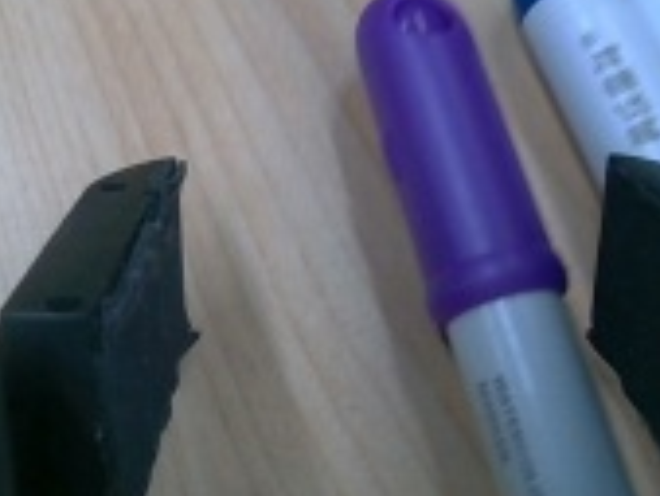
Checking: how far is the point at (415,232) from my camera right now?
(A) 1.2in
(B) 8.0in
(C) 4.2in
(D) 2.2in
C
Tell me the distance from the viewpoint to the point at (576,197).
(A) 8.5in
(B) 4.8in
B
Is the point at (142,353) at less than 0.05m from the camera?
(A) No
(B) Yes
A
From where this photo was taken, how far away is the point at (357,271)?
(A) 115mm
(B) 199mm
A
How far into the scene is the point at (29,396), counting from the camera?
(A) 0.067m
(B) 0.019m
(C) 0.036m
A
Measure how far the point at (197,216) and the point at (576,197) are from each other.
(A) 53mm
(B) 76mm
A
